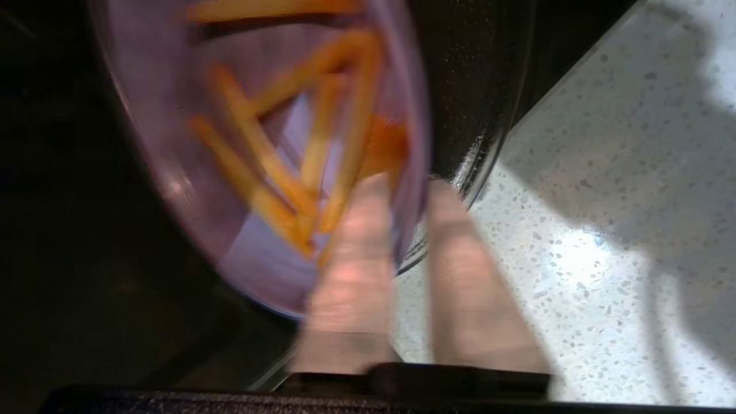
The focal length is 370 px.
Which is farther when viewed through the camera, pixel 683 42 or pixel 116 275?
pixel 116 275

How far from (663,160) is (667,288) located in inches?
2.55

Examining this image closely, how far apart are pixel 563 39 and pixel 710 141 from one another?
7.0 centimetres

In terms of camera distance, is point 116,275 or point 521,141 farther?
point 116,275

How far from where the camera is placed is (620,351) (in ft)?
0.651

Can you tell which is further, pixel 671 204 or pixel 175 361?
pixel 175 361

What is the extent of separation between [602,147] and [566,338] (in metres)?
0.113

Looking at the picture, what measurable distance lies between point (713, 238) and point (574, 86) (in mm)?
88

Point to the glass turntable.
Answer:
[489,114]

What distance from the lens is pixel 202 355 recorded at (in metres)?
0.262

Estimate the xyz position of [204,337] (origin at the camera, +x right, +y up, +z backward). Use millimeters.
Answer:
(-117, -93, -266)

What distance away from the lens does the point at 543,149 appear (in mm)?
180

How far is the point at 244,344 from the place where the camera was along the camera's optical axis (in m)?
0.272

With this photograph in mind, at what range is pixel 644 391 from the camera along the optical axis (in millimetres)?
201

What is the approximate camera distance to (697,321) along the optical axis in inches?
6.87

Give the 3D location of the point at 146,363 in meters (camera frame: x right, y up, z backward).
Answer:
(-0.150, -0.107, -0.252)

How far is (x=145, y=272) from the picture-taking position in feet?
0.865

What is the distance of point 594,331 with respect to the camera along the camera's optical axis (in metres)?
0.201
